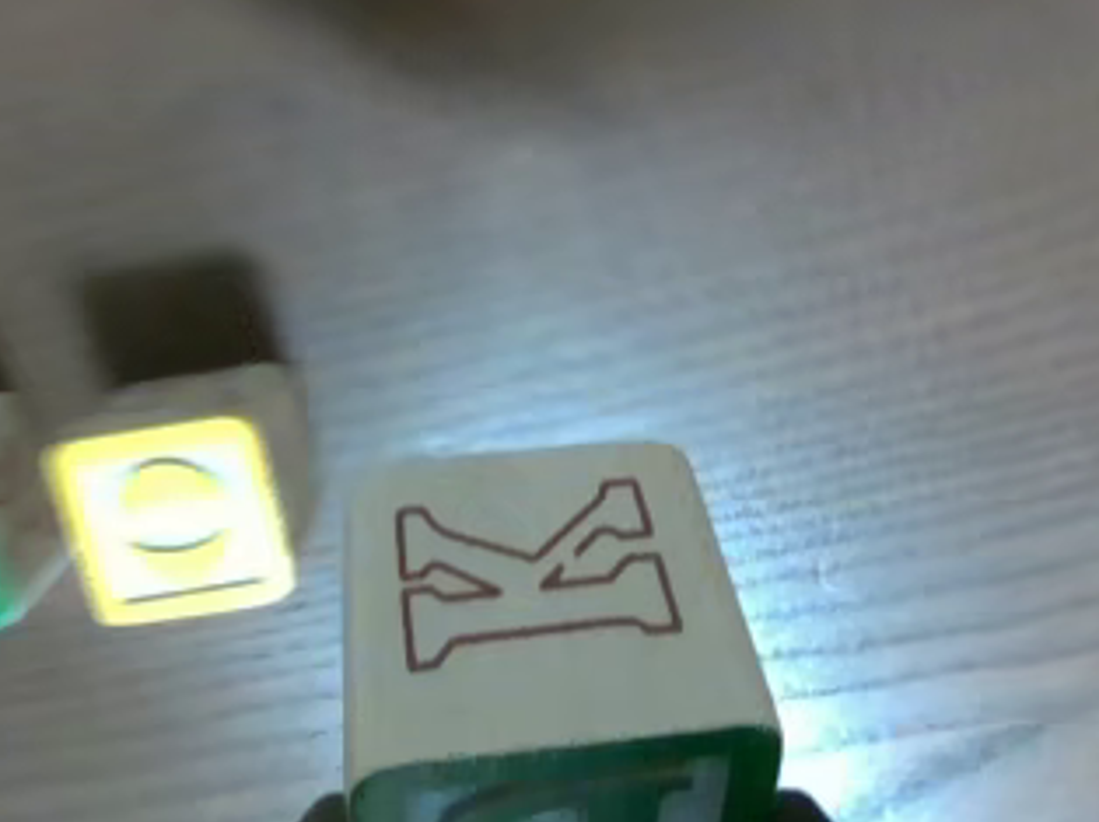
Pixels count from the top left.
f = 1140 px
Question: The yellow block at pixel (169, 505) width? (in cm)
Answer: 3.2

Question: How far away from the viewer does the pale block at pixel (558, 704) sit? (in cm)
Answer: 8.0

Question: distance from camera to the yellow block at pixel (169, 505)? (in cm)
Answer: 16.6

